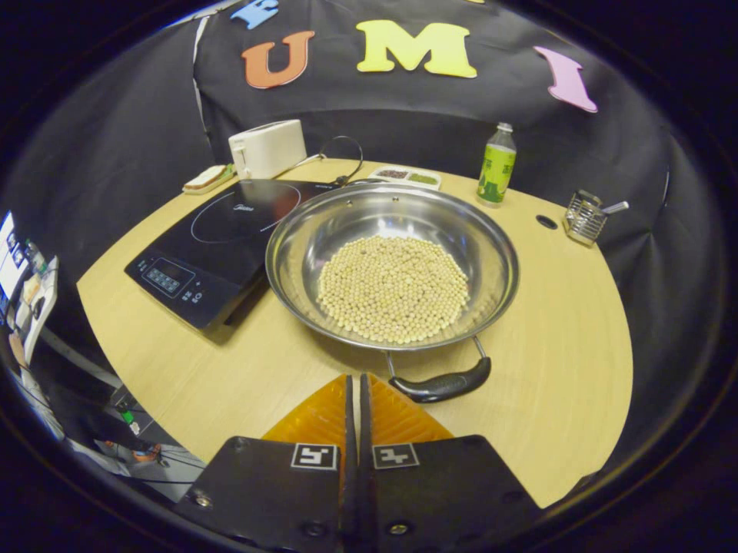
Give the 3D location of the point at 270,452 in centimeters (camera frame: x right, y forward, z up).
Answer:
(-3.2, 5.8, -6.8)

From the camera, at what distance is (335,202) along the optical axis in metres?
0.33

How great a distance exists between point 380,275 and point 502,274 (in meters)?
0.15

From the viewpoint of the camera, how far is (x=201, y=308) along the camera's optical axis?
209 millimetres

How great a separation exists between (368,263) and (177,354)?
0.28m

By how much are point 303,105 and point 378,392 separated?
0.89 metres

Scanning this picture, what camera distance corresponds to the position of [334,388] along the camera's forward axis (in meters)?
0.12

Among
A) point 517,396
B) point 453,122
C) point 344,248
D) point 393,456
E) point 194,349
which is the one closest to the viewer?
point 393,456

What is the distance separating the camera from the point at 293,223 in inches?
11.36

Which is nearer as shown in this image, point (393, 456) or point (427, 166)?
point (393, 456)

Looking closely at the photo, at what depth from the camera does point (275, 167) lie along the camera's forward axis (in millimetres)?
527

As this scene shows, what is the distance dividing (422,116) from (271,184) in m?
0.50

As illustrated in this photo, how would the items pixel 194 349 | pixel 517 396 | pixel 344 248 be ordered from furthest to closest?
pixel 344 248
pixel 194 349
pixel 517 396

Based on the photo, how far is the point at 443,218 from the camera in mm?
334

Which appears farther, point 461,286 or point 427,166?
point 427,166

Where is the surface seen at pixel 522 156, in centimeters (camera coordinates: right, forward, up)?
(45.9, 53.6, 40.3)

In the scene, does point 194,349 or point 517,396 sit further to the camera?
point 194,349

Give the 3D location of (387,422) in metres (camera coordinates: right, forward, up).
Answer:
(0.010, 0.092, -0.074)

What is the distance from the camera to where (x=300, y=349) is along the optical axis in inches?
9.53

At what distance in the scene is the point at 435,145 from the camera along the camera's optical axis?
61.6 cm

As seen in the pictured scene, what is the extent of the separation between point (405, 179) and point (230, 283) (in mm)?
439

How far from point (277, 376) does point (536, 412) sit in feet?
0.93

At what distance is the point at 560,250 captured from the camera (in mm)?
365
